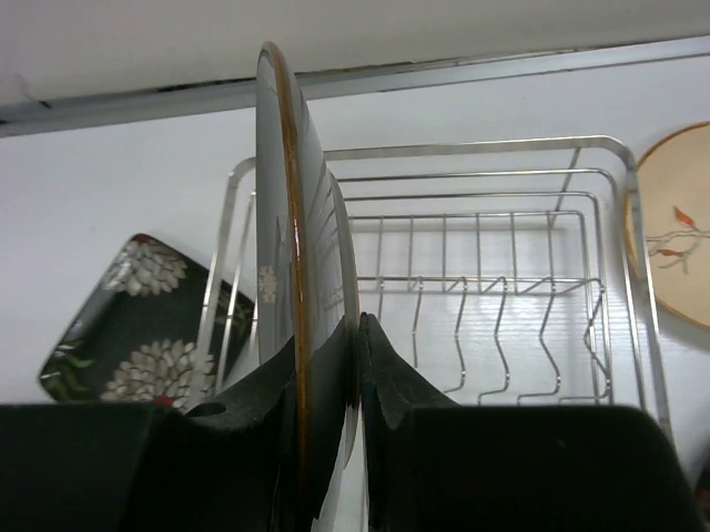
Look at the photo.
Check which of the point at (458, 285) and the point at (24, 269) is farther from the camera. The point at (24, 269)
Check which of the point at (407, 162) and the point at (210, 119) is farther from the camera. The point at (210, 119)
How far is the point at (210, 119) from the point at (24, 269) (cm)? Around 29.4 cm
